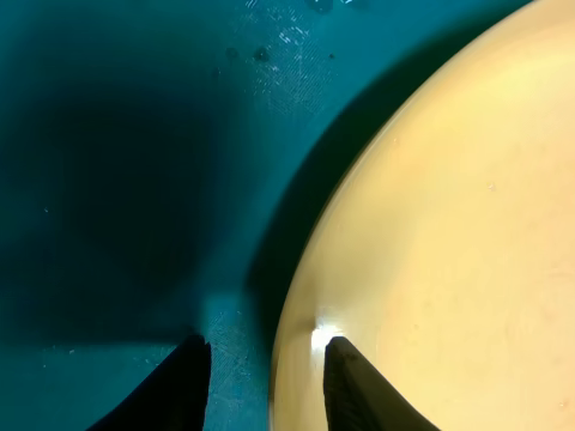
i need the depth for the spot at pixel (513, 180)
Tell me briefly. The range from the camera to the spot at pixel (513, 180) is 106mm.
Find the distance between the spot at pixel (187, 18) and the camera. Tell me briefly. The z-distance from the camera to the spot at pixel (187, 18) is 78mm.
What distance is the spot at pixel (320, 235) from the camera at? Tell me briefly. From the lens, the spot at pixel (320, 235) is about 97mm away.
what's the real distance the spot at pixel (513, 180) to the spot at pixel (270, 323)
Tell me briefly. The distance from the spot at pixel (513, 180) to the spot at pixel (270, 323) is 75mm.
